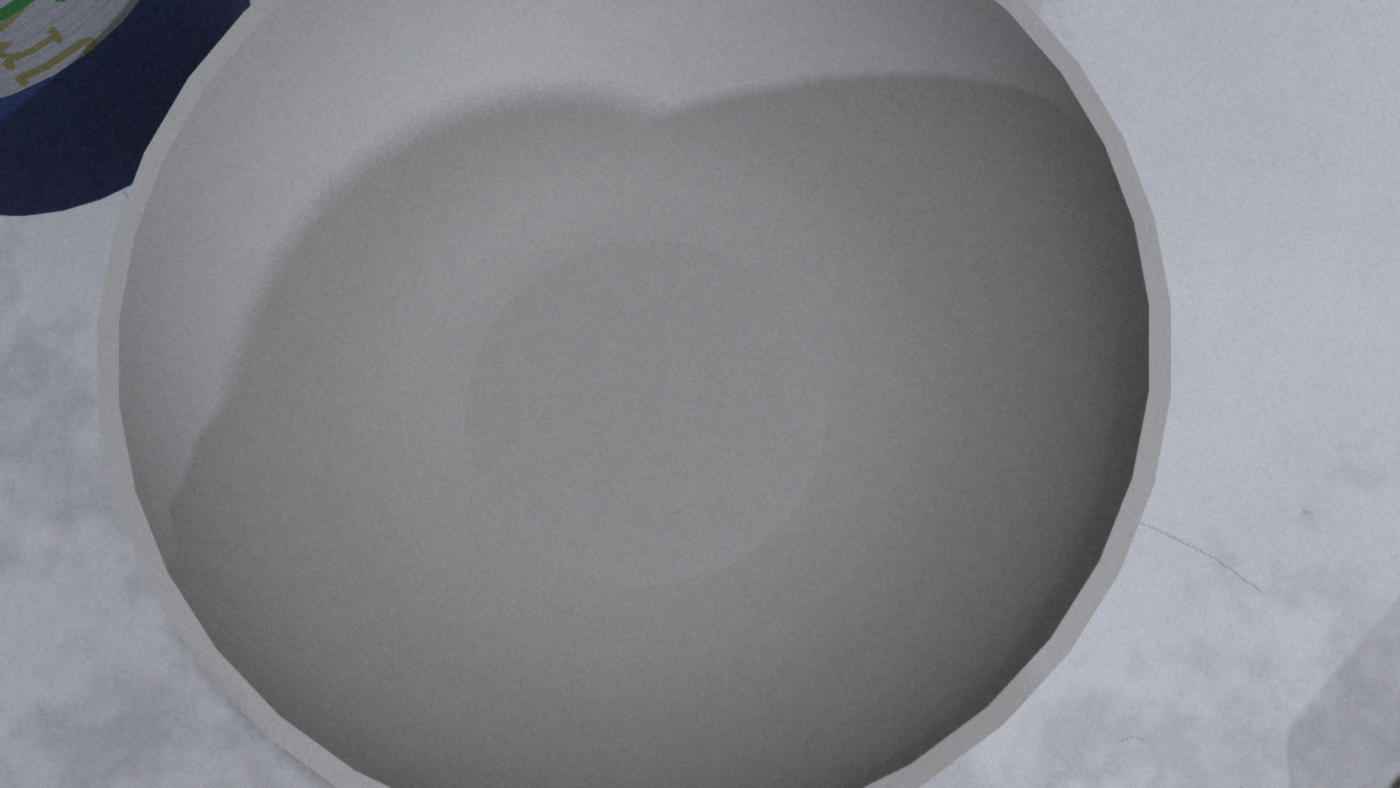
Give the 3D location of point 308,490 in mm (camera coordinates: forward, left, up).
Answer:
(276, 60, -15)

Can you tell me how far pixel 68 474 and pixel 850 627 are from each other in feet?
0.42

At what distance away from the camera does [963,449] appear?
0.28m

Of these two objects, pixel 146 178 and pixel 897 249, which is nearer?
pixel 146 178

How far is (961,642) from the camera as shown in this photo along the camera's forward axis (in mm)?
258

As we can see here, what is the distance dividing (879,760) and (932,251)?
0.09 m

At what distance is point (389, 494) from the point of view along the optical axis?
0.28 m

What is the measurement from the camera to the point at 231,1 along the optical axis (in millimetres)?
306

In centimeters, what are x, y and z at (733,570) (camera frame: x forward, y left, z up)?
(28.3, -0.5, -2.8)

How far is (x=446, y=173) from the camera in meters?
0.29

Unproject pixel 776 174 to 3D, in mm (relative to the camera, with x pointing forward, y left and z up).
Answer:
(298, -13, 37)

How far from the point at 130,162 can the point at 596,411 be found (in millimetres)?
90

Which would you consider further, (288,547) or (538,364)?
(538,364)

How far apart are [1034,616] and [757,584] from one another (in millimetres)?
51

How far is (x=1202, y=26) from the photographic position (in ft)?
1.03

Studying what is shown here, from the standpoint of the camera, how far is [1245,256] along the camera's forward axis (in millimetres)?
302

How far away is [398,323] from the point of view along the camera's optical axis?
0.29m

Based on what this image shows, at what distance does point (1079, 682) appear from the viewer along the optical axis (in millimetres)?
281

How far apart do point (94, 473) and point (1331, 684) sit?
20.1cm

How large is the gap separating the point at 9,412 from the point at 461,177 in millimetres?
84
